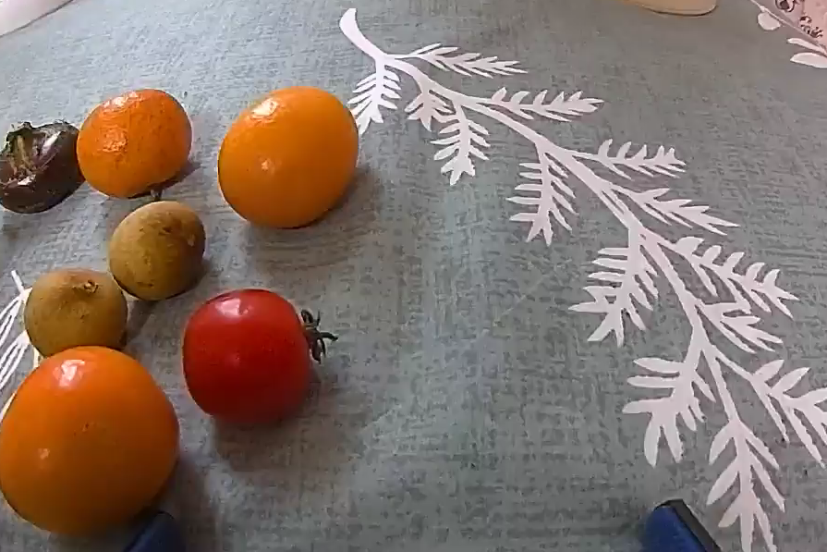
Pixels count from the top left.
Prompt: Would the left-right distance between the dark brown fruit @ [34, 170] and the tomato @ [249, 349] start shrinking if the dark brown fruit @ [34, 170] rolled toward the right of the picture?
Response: Yes

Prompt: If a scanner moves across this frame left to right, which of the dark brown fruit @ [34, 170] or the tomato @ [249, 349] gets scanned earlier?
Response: The dark brown fruit

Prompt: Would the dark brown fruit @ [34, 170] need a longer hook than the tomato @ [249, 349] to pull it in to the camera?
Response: Yes

